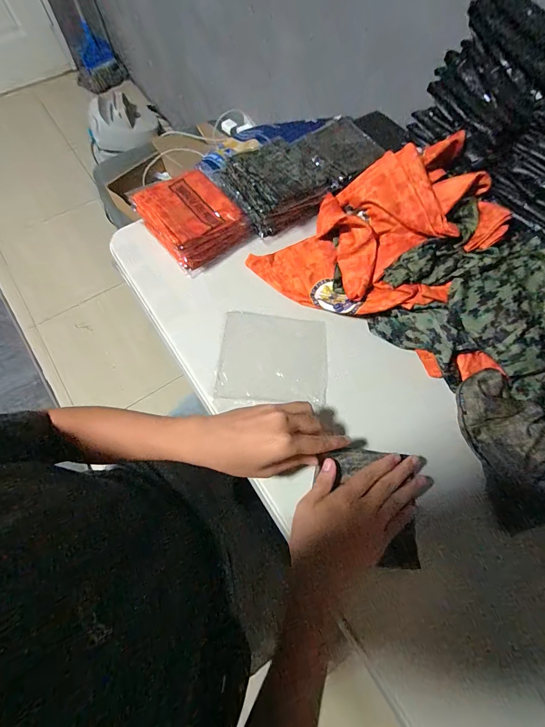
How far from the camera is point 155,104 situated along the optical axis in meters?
1.828

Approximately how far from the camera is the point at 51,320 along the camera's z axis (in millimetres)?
1303

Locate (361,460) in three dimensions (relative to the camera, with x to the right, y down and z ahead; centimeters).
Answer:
(10.7, 11.6, 38.8)

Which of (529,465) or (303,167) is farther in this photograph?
(303,167)

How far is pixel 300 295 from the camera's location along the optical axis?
483mm

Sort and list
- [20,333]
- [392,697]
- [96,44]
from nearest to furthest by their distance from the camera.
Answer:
1. [392,697]
2. [20,333]
3. [96,44]

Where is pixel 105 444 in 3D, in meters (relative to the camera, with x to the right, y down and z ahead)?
(-0.202, 0.098, 0.388)

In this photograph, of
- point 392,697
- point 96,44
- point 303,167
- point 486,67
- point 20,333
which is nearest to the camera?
point 392,697

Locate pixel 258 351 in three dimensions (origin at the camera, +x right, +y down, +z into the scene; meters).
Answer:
(-0.020, -0.017, 0.454)

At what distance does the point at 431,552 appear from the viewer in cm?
39.0

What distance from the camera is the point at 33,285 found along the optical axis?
166.4cm

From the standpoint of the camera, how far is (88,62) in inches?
65.23

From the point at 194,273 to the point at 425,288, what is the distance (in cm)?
33.0

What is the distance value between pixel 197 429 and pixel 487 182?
47.5 cm

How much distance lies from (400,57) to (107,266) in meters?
1.528

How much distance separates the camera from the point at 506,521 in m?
0.390

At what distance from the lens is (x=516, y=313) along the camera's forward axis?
14.75 inches

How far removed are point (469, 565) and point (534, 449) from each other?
157 mm

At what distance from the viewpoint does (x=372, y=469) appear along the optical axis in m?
0.376

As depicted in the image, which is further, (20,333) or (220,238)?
(20,333)

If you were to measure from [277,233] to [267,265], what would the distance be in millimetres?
67

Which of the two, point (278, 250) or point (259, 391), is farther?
point (278, 250)

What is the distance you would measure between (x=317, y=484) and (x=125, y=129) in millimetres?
1450
